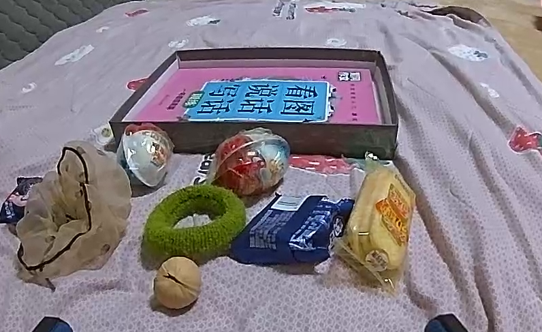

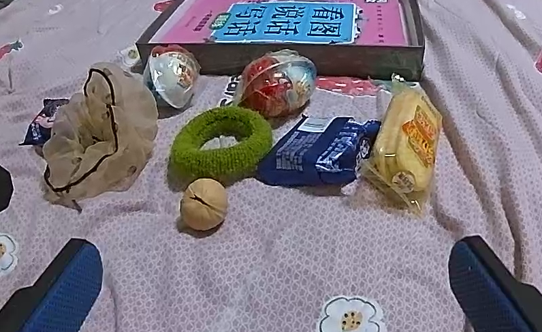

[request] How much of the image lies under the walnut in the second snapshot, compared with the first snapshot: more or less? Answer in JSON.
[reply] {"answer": "more"}
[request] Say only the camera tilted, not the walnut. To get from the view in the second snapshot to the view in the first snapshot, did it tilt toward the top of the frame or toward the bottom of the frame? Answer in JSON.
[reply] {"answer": "toward the top of the frame"}
